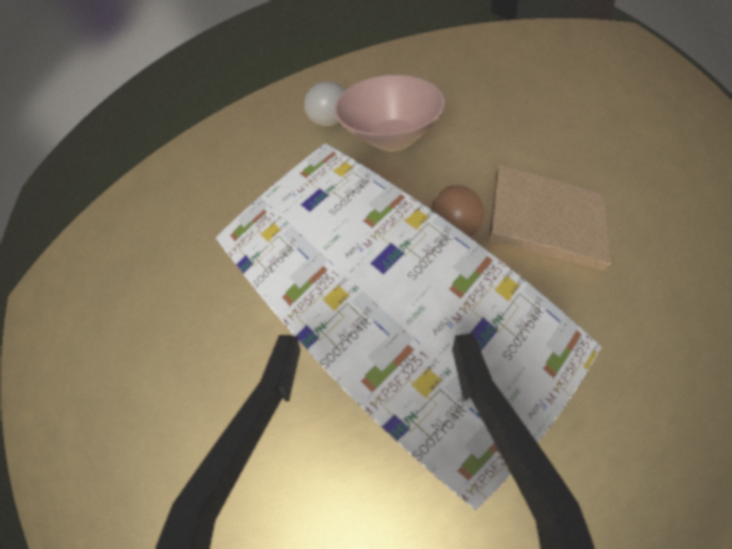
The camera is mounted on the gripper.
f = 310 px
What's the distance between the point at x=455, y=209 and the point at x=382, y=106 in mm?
165

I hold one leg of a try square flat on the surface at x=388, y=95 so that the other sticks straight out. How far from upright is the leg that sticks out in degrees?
58

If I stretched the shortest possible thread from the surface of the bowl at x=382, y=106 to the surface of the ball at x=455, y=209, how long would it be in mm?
56

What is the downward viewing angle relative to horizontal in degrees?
65

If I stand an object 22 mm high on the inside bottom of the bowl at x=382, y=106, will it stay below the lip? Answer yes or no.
yes

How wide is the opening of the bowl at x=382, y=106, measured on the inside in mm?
99

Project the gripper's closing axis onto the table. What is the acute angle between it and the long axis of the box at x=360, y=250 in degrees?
45

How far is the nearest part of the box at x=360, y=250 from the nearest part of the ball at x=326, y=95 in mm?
83

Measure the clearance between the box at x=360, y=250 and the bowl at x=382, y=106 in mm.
29

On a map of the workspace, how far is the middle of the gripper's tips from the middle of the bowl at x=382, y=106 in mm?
225

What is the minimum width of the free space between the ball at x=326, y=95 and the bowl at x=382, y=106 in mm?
12

